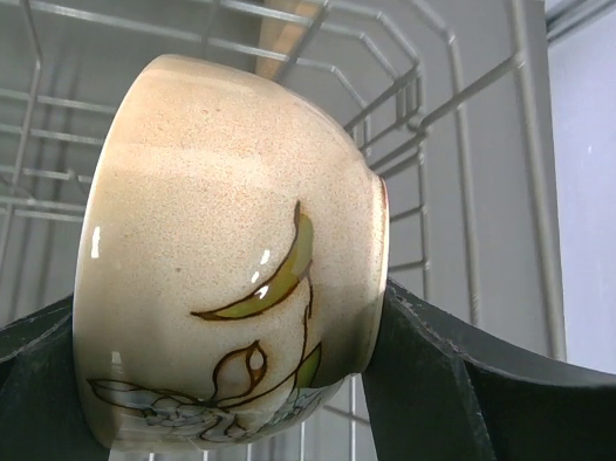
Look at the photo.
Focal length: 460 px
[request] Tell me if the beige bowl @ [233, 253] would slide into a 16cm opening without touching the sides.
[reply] Yes.
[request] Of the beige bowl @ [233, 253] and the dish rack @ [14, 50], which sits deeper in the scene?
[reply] The dish rack.
